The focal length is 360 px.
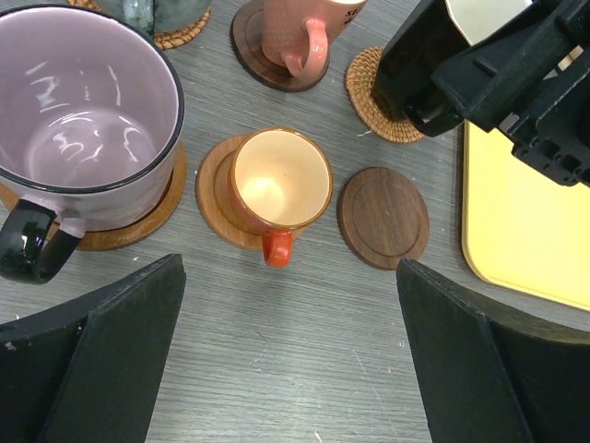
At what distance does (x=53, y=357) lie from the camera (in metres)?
0.069

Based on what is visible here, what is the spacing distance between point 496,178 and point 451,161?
0.058 m

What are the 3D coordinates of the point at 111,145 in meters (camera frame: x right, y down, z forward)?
(-0.117, -0.049, 0.229)

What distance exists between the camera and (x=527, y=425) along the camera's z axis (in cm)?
7.0

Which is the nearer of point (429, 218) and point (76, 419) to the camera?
point (76, 419)

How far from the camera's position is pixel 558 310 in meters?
0.365

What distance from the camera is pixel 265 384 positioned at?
0.797ft

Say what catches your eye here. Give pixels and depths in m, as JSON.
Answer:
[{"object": "tiny orange cup", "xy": [279, 180], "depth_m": 0.217}, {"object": "purple mug", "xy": [83, 120], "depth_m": 0.217}]

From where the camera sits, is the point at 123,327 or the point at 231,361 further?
the point at 231,361

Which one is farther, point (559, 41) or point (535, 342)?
point (559, 41)

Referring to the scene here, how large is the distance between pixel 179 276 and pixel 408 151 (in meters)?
0.266

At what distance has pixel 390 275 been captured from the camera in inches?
11.83

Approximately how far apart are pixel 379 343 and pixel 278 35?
245mm

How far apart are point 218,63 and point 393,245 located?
205 millimetres

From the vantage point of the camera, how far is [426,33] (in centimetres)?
24.3

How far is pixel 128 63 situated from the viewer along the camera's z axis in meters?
0.181

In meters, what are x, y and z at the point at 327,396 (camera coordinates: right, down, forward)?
(0.023, 0.124, 0.256)

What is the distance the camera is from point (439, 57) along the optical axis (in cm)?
24.9
